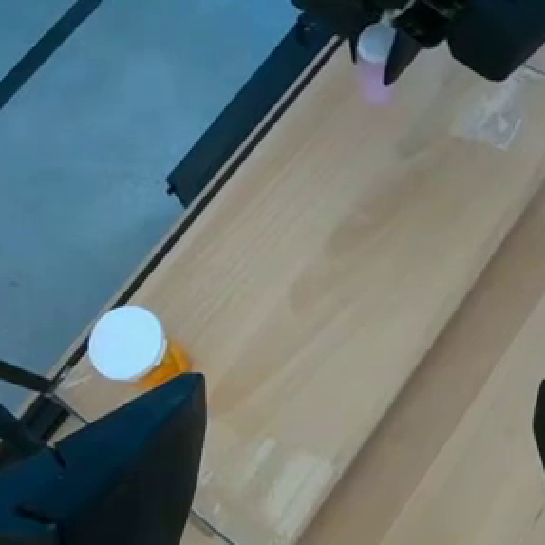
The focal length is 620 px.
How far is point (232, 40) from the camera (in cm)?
168.7
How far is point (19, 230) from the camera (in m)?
1.56
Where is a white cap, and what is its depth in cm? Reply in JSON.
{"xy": [128, 344], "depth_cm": 36.6}
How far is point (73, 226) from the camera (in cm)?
153.8
